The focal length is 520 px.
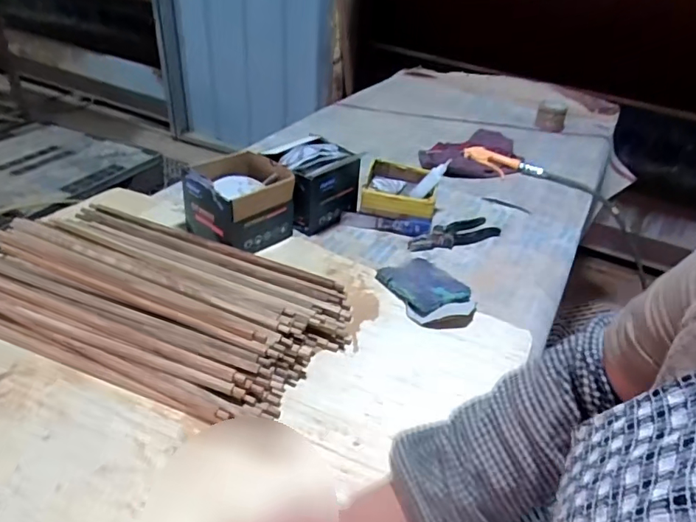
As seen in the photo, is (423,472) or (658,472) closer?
(658,472)

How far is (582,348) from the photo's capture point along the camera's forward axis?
325 mm

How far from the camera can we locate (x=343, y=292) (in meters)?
0.74

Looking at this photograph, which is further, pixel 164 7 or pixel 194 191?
pixel 164 7

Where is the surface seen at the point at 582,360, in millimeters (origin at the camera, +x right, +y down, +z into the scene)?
(151, 64, 322)

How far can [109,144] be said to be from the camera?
7.687 feet

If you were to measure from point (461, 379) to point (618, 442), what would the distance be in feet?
1.42

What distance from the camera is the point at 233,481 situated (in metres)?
0.53

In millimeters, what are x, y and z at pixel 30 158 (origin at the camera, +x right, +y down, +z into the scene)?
(-1246, -403, 2133)

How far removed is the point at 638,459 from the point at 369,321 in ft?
1.78

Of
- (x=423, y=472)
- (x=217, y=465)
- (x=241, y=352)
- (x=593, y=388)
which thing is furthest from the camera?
(x=241, y=352)

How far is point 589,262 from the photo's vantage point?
2006 mm

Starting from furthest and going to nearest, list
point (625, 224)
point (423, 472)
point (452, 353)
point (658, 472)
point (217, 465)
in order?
point (625, 224) > point (452, 353) > point (217, 465) > point (423, 472) > point (658, 472)

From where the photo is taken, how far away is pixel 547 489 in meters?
0.33

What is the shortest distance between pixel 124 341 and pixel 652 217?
71.37 inches

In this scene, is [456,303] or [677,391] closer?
[677,391]

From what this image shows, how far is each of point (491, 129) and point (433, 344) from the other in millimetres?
837

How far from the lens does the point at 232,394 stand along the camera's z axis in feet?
1.95

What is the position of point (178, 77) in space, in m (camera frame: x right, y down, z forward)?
(-0.852, -0.928, 2.674)

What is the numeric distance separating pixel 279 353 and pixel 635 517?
1.563 feet

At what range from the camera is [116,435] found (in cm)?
56.9

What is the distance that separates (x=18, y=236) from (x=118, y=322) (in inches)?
8.82

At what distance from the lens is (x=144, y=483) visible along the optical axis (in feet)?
1.73
